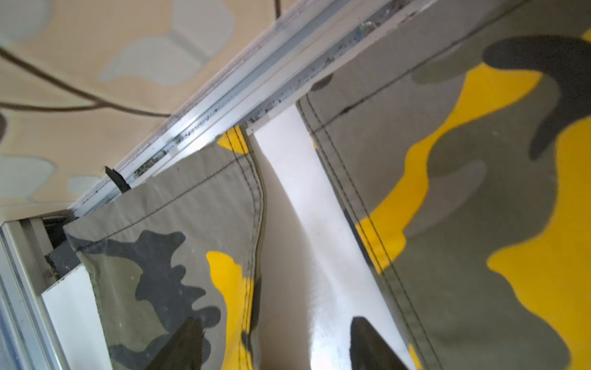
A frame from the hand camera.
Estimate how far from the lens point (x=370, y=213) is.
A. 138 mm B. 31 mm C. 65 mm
A.

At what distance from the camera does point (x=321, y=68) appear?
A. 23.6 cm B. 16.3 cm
B.

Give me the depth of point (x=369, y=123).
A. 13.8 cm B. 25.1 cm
A.

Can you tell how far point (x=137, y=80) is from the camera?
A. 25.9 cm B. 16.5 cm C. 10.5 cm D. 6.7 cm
B.

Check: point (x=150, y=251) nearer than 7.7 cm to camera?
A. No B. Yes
A.

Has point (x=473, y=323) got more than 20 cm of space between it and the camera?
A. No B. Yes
A.

